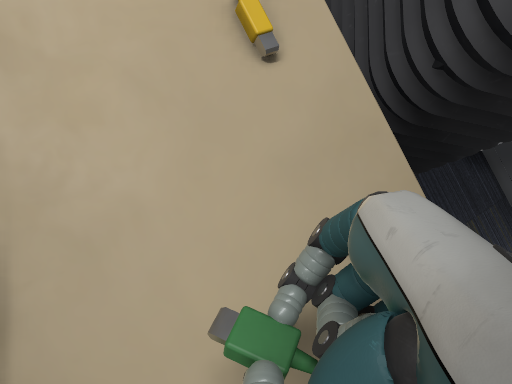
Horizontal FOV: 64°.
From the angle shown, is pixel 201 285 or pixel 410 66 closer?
pixel 201 285

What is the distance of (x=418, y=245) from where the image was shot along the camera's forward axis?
10.2 cm

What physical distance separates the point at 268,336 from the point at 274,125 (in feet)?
0.499

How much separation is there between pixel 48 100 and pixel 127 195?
7.0 cm

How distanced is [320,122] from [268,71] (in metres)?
0.052

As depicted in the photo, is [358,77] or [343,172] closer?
[343,172]

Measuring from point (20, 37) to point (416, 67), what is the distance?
1.466 ft

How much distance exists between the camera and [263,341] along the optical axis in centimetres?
16.8

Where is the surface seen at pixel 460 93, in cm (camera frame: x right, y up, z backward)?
(26.0, 12.5, -51.6)

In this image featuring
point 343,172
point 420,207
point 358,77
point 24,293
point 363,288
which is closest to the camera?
point 420,207

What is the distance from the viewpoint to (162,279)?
23.2 cm

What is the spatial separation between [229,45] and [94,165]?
0.405 ft

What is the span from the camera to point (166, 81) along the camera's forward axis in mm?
260

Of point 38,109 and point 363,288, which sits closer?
point 363,288

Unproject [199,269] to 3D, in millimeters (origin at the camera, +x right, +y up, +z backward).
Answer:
(-33, -46, -240)

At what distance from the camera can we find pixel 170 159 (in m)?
0.249

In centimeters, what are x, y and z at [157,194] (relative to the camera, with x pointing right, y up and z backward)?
(-5.9, -0.1, -24.2)

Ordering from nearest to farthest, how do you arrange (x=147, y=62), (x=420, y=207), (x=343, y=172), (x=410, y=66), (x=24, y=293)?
(x=420, y=207) < (x=24, y=293) < (x=147, y=62) < (x=343, y=172) < (x=410, y=66)

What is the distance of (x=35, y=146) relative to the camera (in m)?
0.226

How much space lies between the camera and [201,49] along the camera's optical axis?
273 mm

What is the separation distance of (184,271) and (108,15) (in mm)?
167

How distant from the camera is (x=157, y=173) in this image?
24.5 cm

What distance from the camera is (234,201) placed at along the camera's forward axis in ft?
0.843
